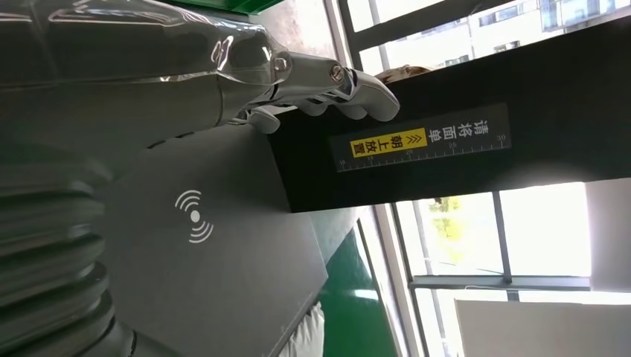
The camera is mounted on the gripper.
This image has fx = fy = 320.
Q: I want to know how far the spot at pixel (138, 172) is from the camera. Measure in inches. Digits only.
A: 9.7
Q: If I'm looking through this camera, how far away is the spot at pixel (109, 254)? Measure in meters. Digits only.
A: 0.218
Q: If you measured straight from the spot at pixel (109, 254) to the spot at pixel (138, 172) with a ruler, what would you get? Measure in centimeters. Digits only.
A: 6.4
